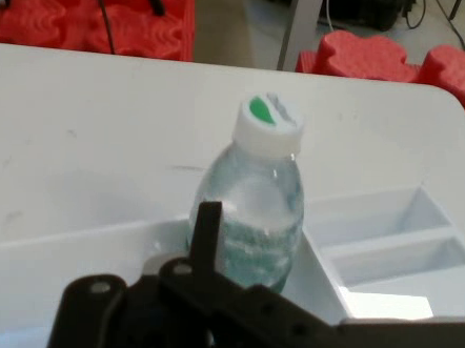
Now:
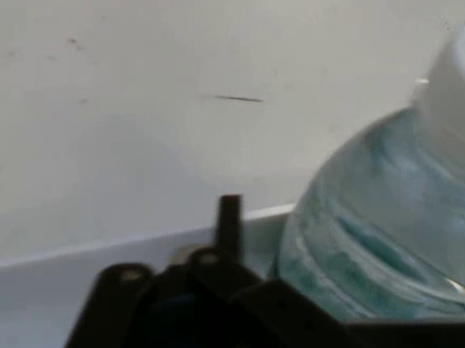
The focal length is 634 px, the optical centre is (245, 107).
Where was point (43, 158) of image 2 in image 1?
[49, 207]
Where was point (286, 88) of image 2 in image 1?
hidden
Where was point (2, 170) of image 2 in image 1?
[22, 215]
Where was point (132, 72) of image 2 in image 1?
[111, 151]
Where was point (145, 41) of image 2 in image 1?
[121, 131]
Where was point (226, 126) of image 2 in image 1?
[176, 186]
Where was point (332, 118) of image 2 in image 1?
hidden
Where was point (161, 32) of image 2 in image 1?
[132, 125]
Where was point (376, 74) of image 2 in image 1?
hidden
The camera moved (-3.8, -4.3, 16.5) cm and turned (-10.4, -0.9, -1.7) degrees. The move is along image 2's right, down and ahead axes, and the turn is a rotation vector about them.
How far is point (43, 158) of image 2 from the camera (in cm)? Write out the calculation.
Match in image 1: (49, 207)
Lens distortion: small
Corrected for the turn = (49, 207) rotated by (10.4, 0.9, 1.7) degrees = (61, 85)
Shift in y = 85 - 158 = -73 px
Pixels from centre = 85 - 107 = -22 px
Depth = (focal length · move down - pixels from centre · move ahead) / shift = (634 · (-4.3) - (-22) · 16.5) / (-73) = (-2726.2 - (-363)) / (-73) = -2363.2 / (-73) = 32.4 cm
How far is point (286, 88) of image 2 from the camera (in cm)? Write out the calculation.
Match in image 1: hidden, so can't triangulate
Depth ≈ 38.7 cm
